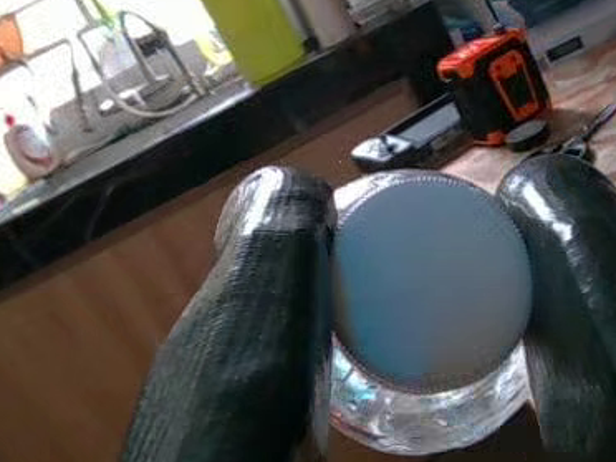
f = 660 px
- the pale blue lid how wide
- 0.026 m
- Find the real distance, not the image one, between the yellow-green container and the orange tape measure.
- 0.611 m
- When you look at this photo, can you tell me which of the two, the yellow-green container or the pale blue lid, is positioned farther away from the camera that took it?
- The yellow-green container
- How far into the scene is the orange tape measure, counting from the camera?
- 0.641 m
